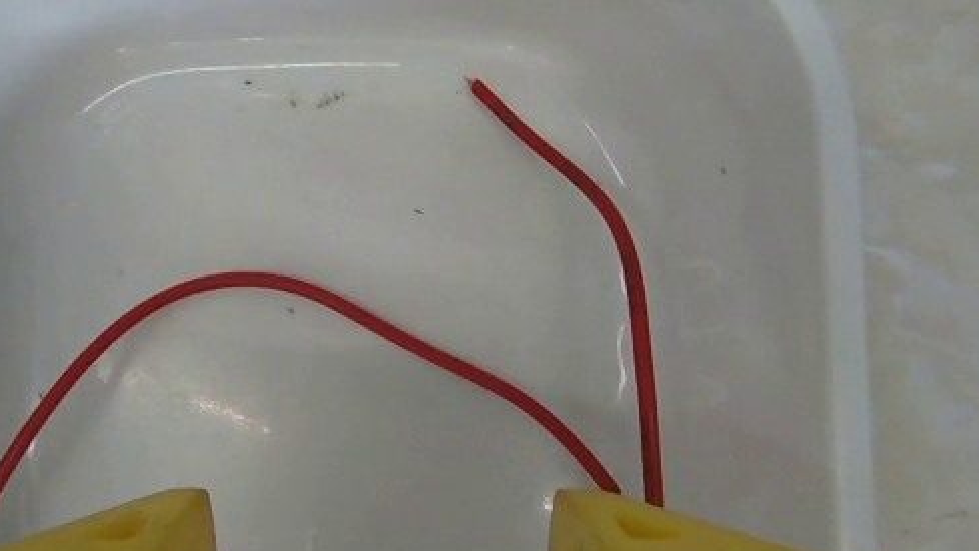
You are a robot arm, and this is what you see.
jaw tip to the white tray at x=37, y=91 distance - 4.7 in
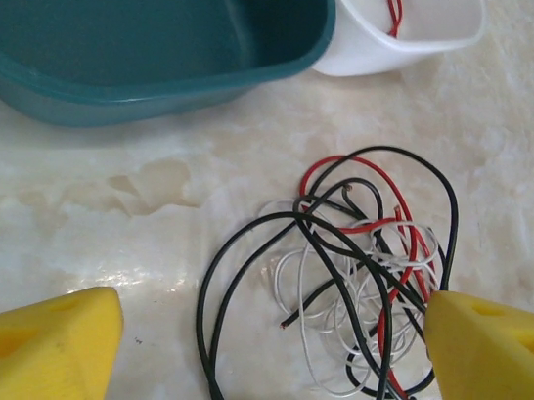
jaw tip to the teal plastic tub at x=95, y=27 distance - 6.5 in
